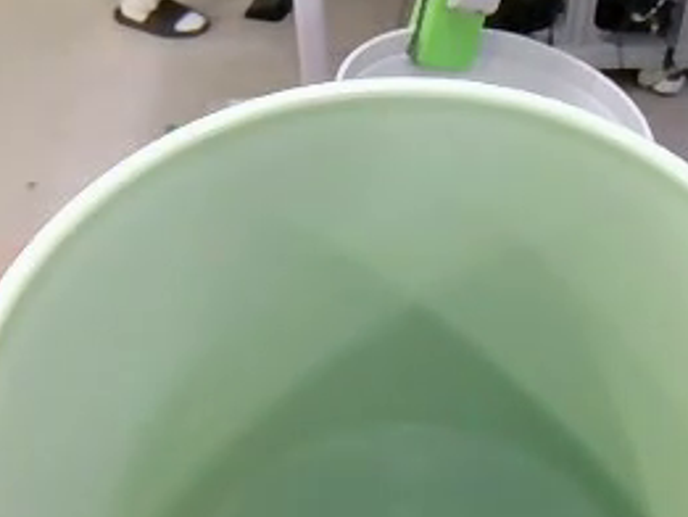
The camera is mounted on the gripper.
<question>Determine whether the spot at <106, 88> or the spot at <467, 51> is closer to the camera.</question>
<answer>spot at <467, 51></answer>
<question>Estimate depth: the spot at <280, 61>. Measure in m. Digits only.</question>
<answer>2.35</answer>
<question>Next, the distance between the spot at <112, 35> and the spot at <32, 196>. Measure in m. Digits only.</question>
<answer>0.63</answer>
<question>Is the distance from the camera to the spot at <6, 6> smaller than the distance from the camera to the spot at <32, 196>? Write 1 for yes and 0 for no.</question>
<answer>0</answer>
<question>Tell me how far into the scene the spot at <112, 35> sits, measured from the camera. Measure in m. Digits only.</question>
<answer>2.50</answer>
